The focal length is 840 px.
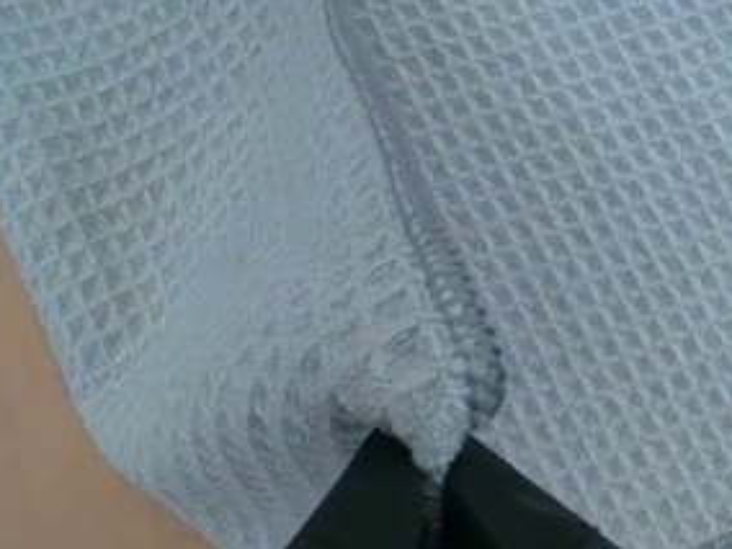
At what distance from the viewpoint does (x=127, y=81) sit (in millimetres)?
215

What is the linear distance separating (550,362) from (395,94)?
0.272ft

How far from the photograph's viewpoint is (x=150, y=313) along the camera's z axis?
202 mm

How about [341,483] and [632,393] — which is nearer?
[341,483]

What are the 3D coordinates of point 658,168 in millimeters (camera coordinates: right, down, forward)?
(80, -29, 234)

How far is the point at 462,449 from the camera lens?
0.314 ft

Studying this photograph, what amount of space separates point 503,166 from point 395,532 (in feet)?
0.55

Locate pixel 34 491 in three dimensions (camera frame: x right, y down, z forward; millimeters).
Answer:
(-83, 54, 206)

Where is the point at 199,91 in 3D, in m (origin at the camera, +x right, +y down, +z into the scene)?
(-0.042, -0.045, 0.212)

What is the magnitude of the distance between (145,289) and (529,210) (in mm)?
103

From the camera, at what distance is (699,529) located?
0.22 m

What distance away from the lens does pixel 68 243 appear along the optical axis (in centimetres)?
20.7

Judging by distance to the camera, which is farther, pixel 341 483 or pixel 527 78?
pixel 527 78

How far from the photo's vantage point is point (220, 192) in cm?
20.1

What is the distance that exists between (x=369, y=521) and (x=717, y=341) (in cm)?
17.8

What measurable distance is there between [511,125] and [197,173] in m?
0.09

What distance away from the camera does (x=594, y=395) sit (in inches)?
8.69

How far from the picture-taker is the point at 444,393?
0.10 meters

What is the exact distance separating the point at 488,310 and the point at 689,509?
0.07 metres

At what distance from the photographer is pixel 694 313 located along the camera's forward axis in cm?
22.7

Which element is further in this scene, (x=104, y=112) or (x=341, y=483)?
(x=104, y=112)
